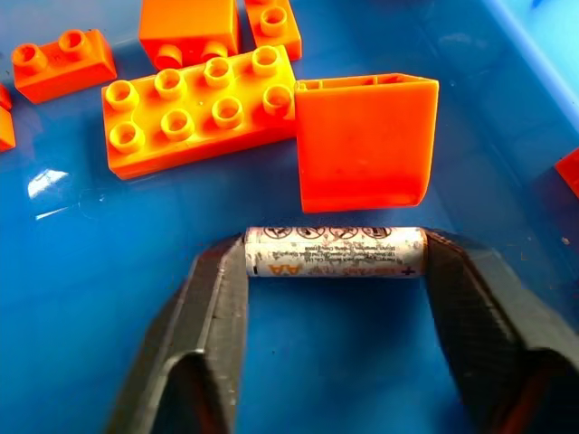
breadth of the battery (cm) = 1.3
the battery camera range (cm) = 9.1
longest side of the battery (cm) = 4.6
